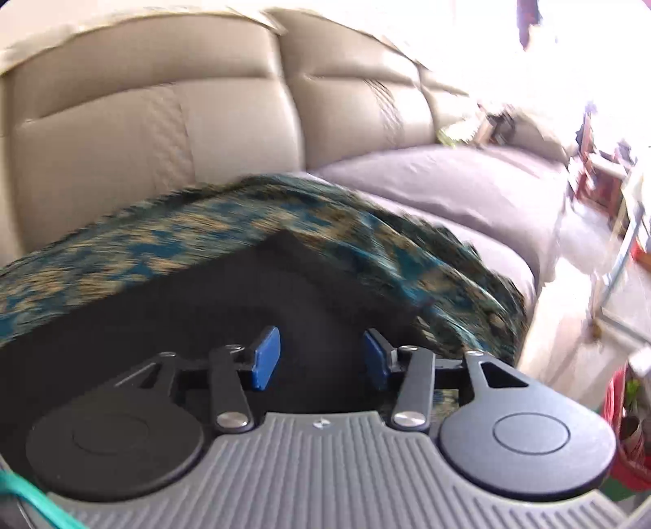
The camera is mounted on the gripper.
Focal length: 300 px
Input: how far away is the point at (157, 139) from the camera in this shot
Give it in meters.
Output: 0.460 m
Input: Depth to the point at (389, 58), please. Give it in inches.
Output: 33.8 in
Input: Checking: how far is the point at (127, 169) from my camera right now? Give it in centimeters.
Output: 43.4 cm
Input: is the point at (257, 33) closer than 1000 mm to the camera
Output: yep
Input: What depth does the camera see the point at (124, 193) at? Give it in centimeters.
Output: 43.9 cm
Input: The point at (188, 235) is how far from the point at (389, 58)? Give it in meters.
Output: 0.927 m
